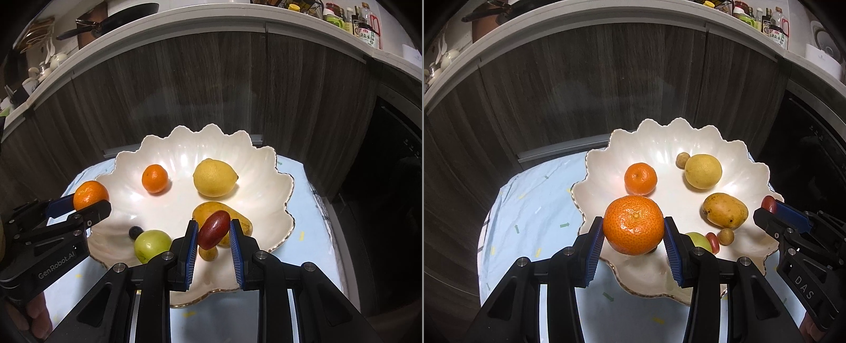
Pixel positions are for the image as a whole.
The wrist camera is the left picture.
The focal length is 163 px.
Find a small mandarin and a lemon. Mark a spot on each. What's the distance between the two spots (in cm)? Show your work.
Small mandarin: at (155, 178), depth ≈ 24.4 cm
Lemon: at (214, 177), depth ≈ 21.8 cm
Gap in the image plane ≈ 9.2 cm
Depth gap = 24.4 - 21.8 = 2.6 cm
Distance = sqrt(gap in the image plane^2 + depth gap^2) = sqrt(9.2^2 + 2.6^2) = 9.6 cm
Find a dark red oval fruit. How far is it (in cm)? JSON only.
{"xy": [214, 229], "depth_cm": 11.4}
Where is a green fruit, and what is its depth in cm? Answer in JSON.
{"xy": [151, 243], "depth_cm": 15.7}
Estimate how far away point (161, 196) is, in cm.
26.2
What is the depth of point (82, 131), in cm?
44.0
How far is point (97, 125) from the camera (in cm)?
43.5
